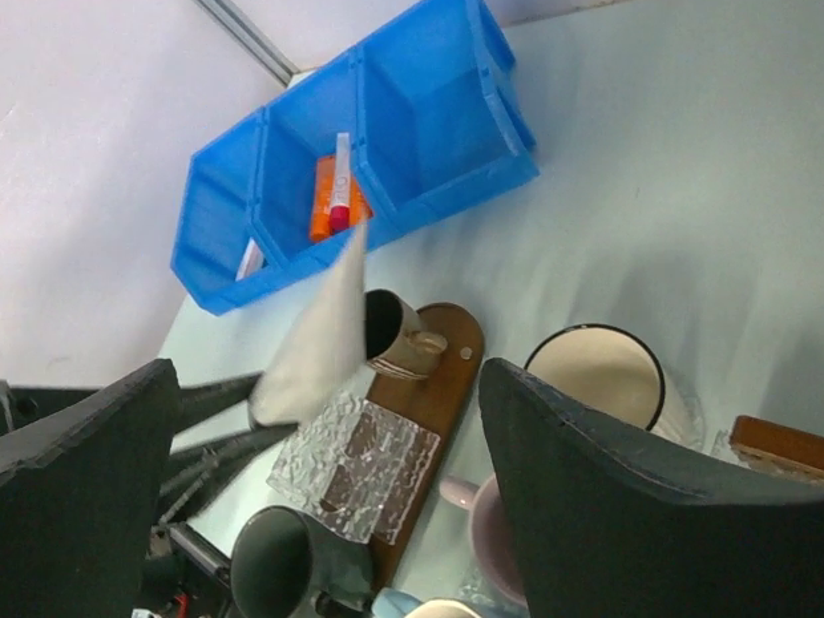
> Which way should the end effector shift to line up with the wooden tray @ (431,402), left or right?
From what I can see, right.
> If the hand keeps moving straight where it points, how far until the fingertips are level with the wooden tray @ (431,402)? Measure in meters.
About 0.174m, forward only.
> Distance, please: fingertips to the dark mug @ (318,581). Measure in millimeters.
It's 324mm.
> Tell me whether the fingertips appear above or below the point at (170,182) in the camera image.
The fingertips appear below the point at (170,182) in the camera image.
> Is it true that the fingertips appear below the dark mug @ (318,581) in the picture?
No.
